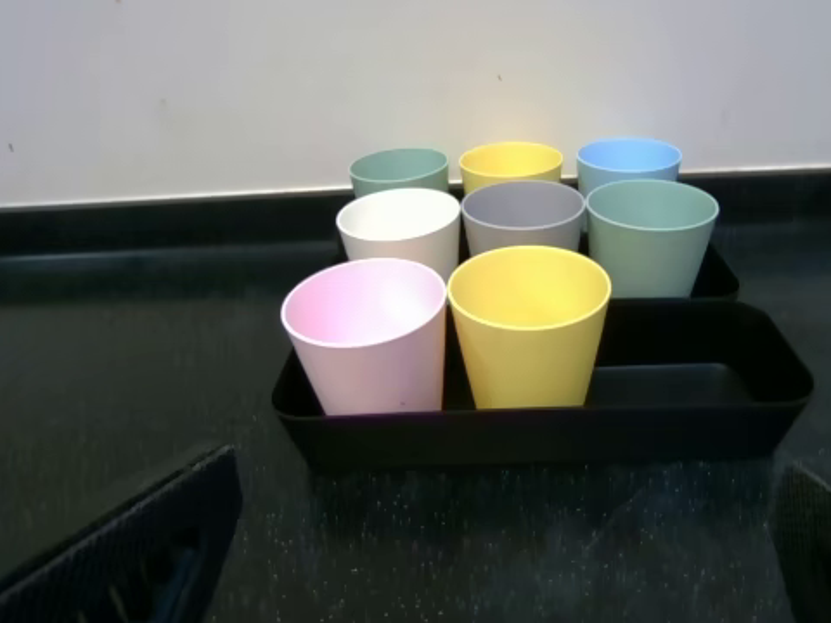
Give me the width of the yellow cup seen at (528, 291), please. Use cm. 6 cm
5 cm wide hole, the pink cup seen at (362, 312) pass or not no
